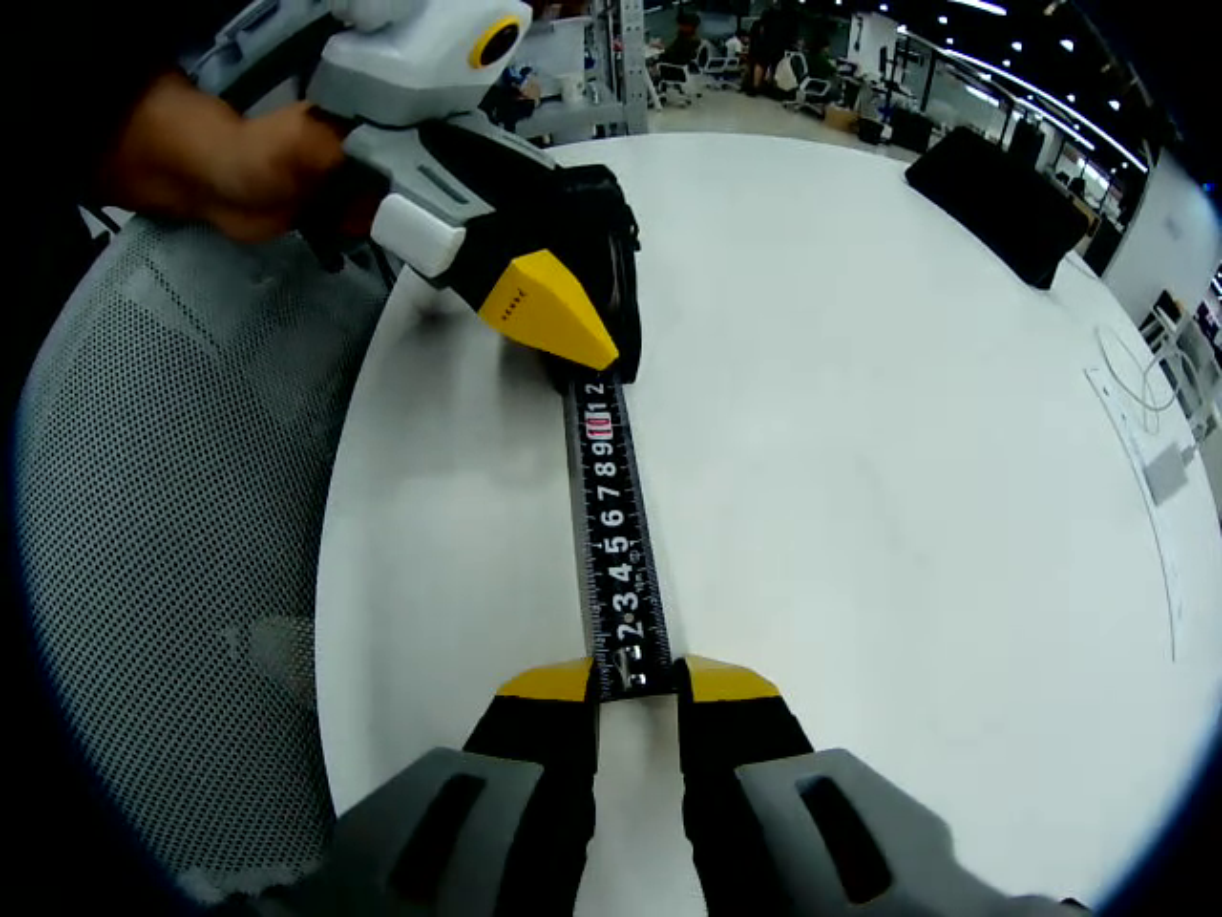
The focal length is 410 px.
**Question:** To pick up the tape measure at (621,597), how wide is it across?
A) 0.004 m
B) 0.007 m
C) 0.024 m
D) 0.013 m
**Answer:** C)

